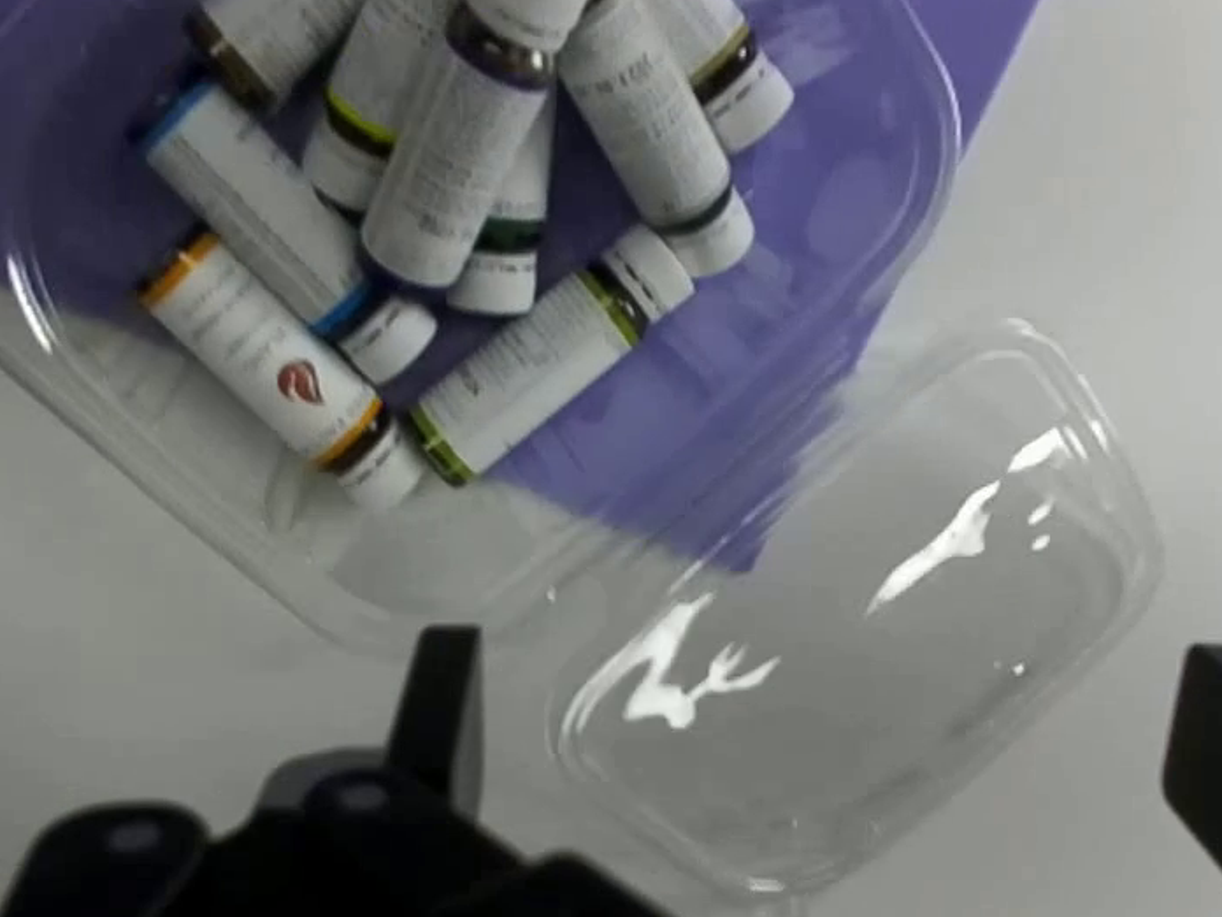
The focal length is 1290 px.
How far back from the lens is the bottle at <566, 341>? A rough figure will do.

about 0.31 m

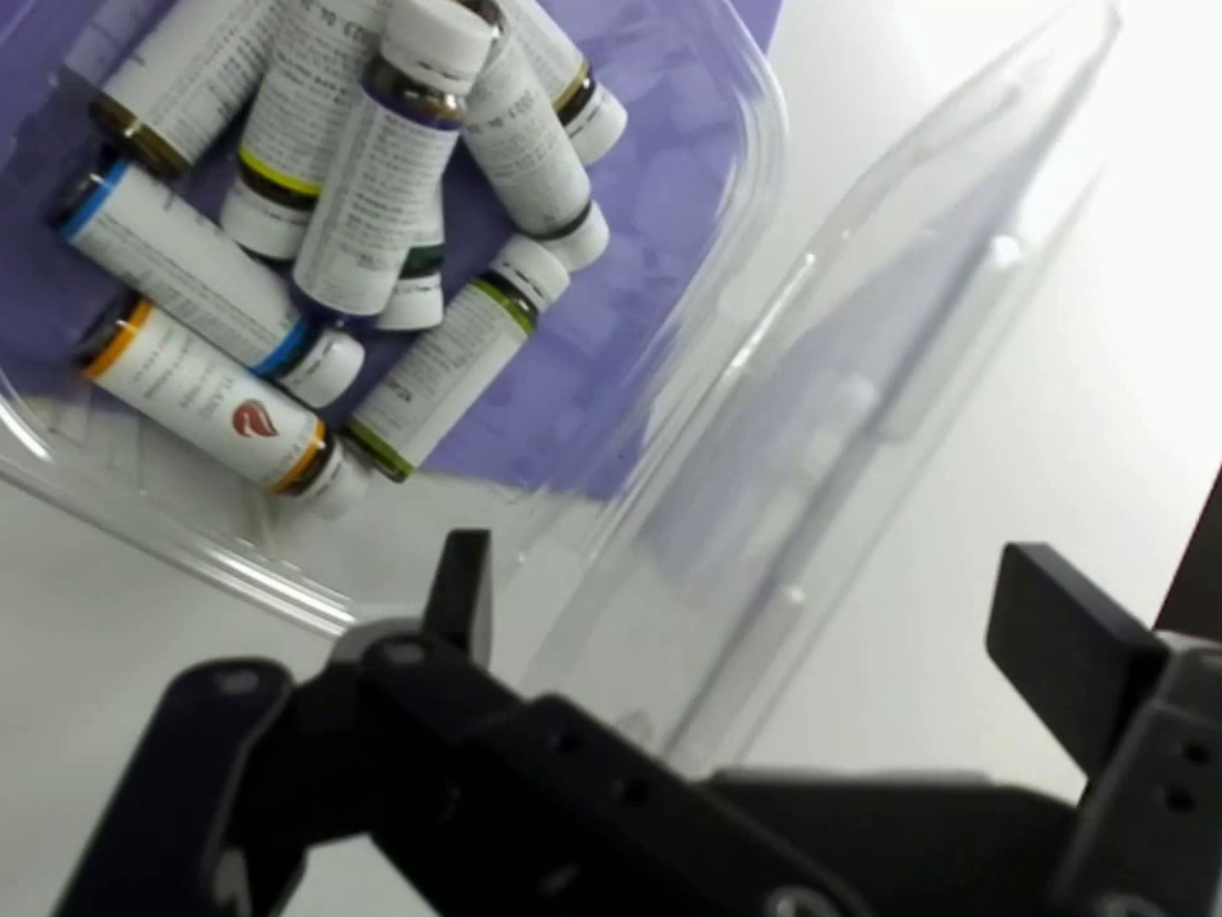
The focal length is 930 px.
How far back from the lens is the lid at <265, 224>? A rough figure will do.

about 0.23 m

